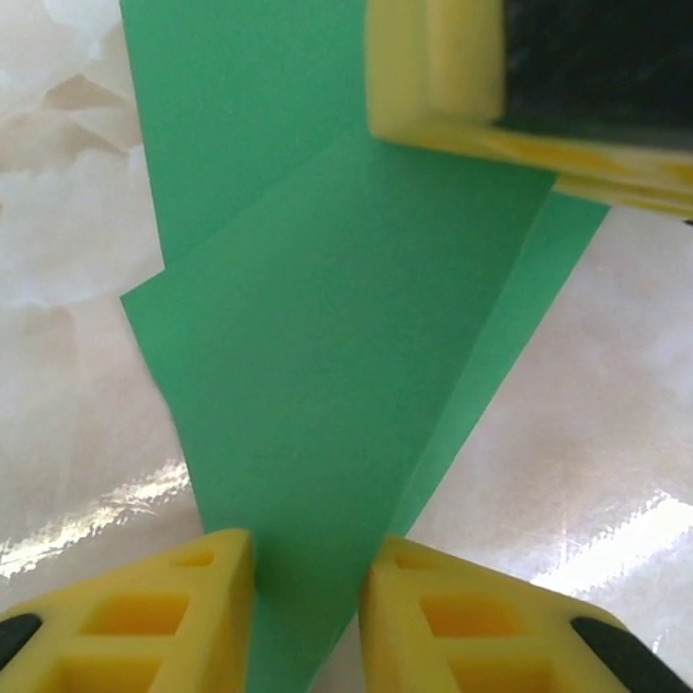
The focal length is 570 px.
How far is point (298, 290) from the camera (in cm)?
9.1
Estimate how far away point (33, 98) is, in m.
0.114
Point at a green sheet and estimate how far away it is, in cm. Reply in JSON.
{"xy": [319, 311], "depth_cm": 9.0}
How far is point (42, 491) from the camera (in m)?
0.105
